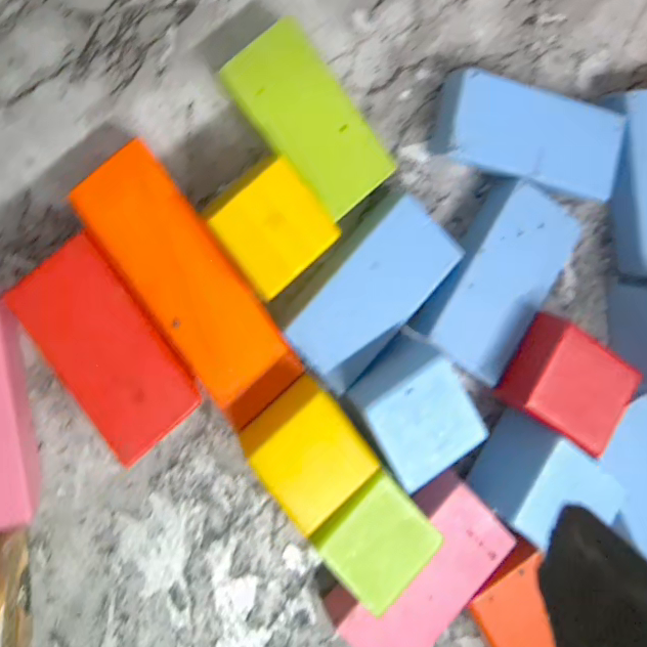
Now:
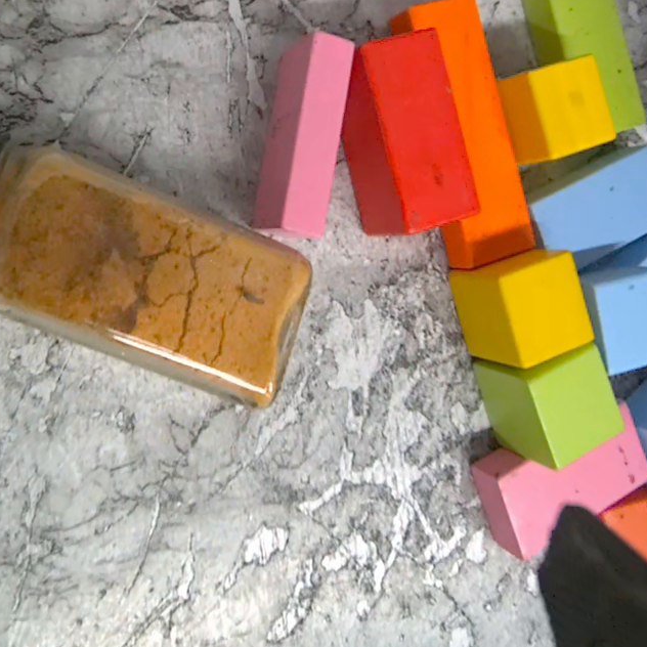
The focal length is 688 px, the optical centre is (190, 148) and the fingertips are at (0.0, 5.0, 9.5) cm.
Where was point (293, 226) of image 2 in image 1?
out of view
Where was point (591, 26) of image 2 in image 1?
[290, 98]
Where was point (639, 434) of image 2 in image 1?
[487, 510]
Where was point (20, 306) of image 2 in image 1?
out of view
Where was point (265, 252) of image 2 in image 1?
out of view
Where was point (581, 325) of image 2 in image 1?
[360, 458]
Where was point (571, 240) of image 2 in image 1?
[339, 349]
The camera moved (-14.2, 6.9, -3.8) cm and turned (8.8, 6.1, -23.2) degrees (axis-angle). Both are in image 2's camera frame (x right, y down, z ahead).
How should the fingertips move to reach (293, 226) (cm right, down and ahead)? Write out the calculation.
In image 1: out of view, so can't triangulate
Depth by eye ≈ 20.4 cm
Right of the camera = (x - centre x) * depth / focal length = (293 - 190) * 20.4 / 688 = 3.1 cm
Down from the camera = (y - centre y) * depth / focal length = (226 - 148) * 20.4 / 688 = 2.3 cm
Offset = (right, down, depth) - fingertips = (3.1, 2.3, 20.4) - (0.0, 5.0, 9.5) = (3.1, -2.7, 10.9) cm
Between the fingers? no
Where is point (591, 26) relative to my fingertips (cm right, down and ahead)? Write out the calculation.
In image 1: (290, 98)
Lens distortion: small
With the camera's turn undone = (290, 98) rotated by (-8.8, -6.1, 23.2) degrees = (209, 230)
Shift in x = 209 - 591 = -382 px
Pixels from centre = 209 - 190 = 19 px
Depth = (focal length * move right - pixels from centre * move ahead) / shift = (688 * (-14.2) - 19 * (-3.8)) / (-382) = (-9769.6 - (-72.2)) / (-382) = -9697.4 / (-382) = 25.4 cm
Right of the camera ≈ 14.8 cm
Down from the camera ≈ -4.3 cm
Offset = (right, down, depth) - fingertips = (14.8, -4.3, 25.4) - (0.0, 5.0, 9.5) = (14.8, -9.3, 15.9) cm
Between the fingers? no
